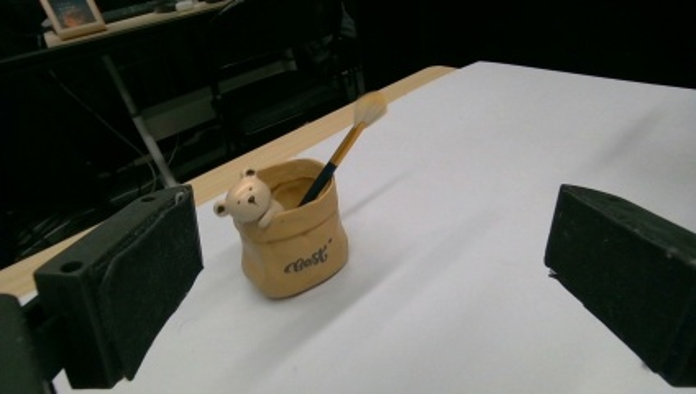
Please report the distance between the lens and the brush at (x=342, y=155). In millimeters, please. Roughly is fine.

250

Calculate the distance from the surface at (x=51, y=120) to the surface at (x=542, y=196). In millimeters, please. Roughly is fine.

1650

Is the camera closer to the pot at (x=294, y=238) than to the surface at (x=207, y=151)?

Yes

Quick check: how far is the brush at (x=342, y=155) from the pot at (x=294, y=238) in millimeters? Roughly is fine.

67

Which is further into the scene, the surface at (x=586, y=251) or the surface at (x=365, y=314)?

surface at (x=365, y=314)

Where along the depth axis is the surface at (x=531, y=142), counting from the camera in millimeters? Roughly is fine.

396

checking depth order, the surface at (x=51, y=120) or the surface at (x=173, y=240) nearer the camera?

surface at (x=173, y=240)

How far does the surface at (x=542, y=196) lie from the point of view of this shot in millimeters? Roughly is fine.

321

